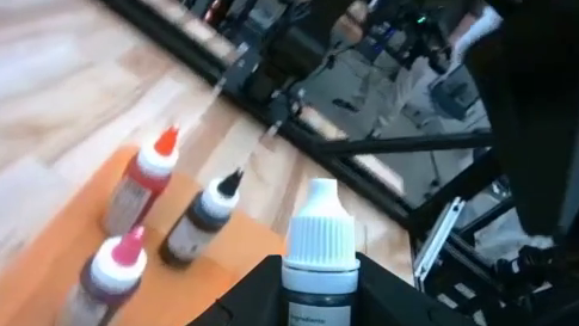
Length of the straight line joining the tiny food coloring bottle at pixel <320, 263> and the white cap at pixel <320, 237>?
6 millimeters
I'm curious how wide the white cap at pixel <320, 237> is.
15 millimeters
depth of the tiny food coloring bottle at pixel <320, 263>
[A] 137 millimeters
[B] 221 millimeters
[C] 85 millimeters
C
